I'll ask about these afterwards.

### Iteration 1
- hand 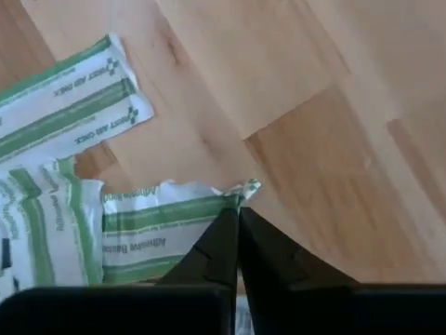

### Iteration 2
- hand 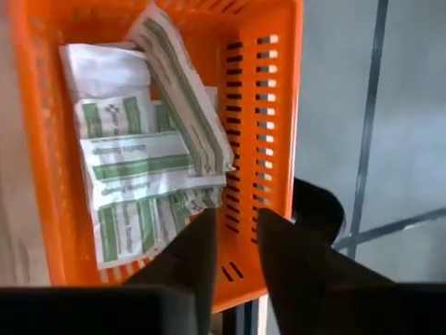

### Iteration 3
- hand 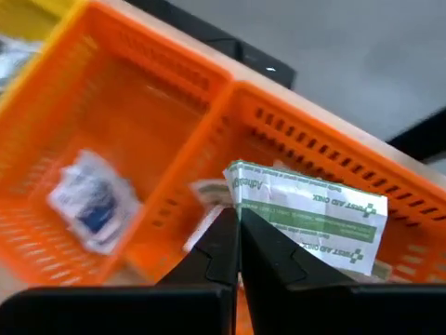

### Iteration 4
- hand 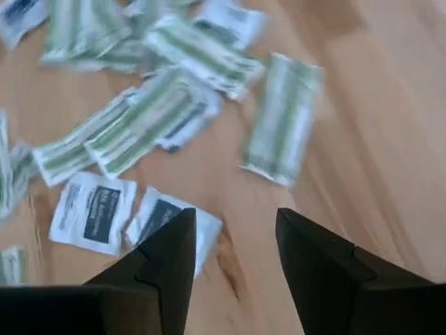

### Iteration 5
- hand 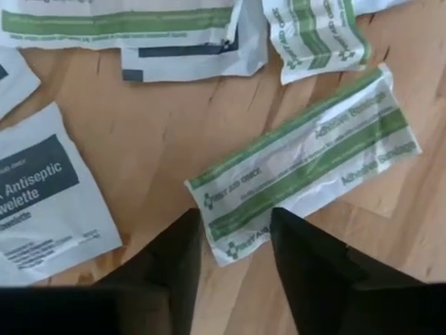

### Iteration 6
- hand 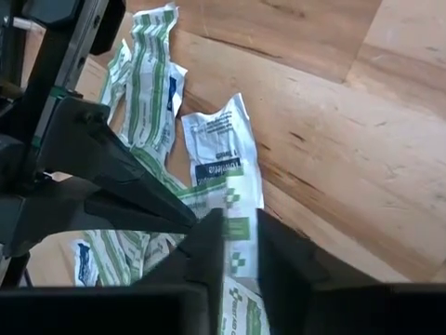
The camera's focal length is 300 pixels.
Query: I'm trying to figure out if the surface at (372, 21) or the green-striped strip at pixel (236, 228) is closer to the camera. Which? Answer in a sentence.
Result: That would be the surface at (372, 21).
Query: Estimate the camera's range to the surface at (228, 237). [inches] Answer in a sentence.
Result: It's about 4.8 in away.
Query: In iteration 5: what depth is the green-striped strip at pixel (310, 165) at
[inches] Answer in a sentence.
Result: The green-striped strip at pixel (310, 165) sits about 3.8 in away.
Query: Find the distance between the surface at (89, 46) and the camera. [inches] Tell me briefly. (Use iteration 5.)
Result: About 3.7 in.
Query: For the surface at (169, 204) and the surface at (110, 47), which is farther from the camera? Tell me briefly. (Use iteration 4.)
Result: The surface at (110, 47), I'd say.
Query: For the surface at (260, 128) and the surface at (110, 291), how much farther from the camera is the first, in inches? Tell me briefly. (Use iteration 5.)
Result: By about 2.5 in.
